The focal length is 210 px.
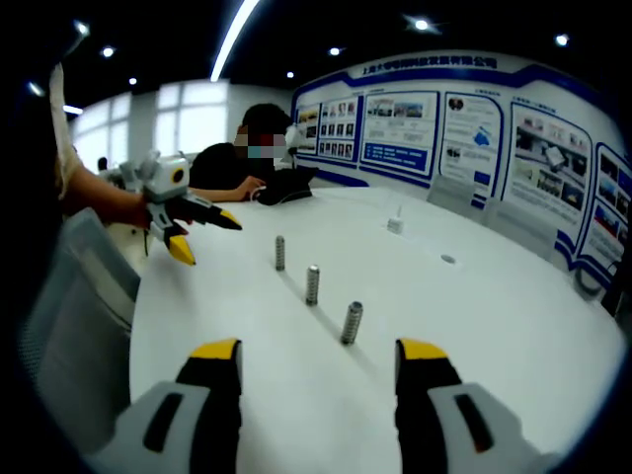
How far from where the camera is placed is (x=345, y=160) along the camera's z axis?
3.070 meters

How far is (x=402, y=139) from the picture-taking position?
2.134 meters

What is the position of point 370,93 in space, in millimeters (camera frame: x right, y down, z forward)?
(724, -2117, 2285)

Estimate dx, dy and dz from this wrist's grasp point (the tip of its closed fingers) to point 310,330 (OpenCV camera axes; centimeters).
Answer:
(-1.4, 3.8, 10.2)

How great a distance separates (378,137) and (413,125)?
1.845 ft

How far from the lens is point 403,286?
1.037 ft

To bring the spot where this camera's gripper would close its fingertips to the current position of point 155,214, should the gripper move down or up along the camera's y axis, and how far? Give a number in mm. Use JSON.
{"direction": "up", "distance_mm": 103}

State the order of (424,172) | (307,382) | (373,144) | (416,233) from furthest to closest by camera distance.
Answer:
(373,144) > (424,172) > (416,233) > (307,382)

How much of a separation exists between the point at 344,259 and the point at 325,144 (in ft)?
11.473

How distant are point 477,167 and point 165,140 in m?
5.178

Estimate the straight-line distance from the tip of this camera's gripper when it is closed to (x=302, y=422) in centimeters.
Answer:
8.9

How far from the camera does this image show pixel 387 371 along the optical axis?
0.178 meters

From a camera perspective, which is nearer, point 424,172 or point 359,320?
point 359,320

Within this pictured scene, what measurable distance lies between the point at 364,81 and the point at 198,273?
325.8cm

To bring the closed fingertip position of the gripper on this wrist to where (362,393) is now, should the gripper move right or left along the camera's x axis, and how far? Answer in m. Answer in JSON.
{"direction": "right", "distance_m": 0.037}

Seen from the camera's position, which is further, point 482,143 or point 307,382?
point 482,143

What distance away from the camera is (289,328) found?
0.746ft

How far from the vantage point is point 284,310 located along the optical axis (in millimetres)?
253

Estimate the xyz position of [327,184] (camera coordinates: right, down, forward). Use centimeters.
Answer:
(14.7, -107.7, 361.0)

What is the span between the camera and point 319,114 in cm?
331.8

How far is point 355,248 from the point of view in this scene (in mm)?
429

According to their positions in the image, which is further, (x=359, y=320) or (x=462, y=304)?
(x=462, y=304)

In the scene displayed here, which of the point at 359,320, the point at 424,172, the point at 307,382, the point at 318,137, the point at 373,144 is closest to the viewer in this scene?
the point at 307,382

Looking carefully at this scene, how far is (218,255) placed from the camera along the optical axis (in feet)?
1.174

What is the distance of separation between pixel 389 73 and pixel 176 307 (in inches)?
122.26

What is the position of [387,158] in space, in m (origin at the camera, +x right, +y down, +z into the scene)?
(0.877, -1.102, 2.405)

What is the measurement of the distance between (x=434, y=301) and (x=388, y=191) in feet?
3.118
